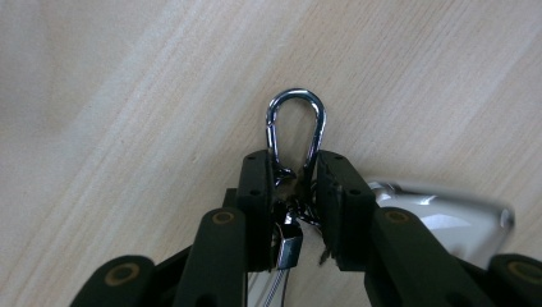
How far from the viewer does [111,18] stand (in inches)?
3.71

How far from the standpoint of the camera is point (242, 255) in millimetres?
56

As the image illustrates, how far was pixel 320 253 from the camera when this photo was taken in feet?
0.403

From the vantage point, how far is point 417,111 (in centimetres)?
11.3

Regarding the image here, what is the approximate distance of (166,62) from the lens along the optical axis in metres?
0.099

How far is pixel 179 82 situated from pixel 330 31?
5.9 centimetres

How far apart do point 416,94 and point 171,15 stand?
0.097 m

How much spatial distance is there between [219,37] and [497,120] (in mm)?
120

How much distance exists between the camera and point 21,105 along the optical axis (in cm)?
9.8

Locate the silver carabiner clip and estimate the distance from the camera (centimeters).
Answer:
(294,124), 10.9 centimeters

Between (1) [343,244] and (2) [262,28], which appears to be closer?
(1) [343,244]

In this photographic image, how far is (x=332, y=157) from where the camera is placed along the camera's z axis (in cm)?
8.9

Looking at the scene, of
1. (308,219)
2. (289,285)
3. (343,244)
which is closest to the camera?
(343,244)

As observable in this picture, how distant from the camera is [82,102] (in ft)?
0.326

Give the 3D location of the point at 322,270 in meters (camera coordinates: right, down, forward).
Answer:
(0.023, 0.053, 0.125)

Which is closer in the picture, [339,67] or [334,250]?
[334,250]

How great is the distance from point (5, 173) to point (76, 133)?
0.030 m

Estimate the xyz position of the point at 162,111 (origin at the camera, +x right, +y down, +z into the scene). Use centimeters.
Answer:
(-4.0, -1.6, 10.3)
